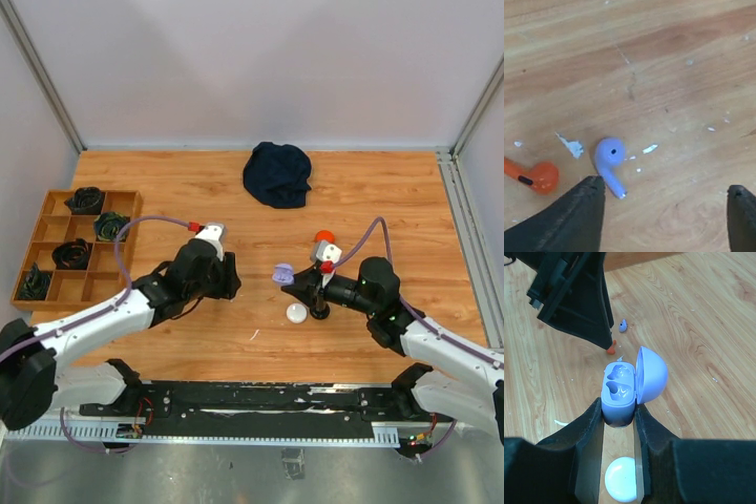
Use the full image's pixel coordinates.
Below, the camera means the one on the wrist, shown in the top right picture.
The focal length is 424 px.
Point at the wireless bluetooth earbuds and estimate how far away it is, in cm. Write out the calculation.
Location: (609, 163)
Edges: (610, 137), (610, 191)
Span in the image = 191 − 137 = 54 px
Actual span ≈ 2.9 cm
Depth = focal length × actual span / span in the image = 424 × 2.9 / 54 = 22.8 cm
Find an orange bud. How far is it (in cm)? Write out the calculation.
Location: (528, 173)
Edges: (504, 173), (558, 179)
Span in the image = √((558 − 504)² + (179 − 173)²) = 54 px
Actual span ≈ 2.6 cm
Depth = focal length × actual span / span in the image = 424 × 2.6 / 54 = 20.4 cm
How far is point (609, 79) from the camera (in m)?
0.230
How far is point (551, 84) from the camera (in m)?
0.222
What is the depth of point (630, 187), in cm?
23.5
